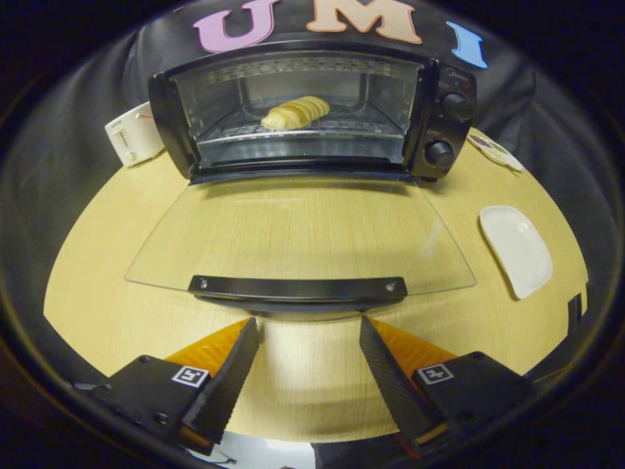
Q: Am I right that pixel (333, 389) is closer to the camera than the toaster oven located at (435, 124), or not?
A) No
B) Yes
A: B
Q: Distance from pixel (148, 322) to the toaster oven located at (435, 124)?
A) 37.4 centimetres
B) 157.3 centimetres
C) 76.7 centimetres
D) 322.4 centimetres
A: A
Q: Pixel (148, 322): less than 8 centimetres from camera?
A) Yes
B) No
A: B
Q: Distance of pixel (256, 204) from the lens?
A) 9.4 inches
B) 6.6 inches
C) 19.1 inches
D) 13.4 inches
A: A
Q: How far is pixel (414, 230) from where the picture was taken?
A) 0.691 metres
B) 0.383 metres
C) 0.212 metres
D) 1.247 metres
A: C
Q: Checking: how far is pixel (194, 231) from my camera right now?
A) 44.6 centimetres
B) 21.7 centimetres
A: B
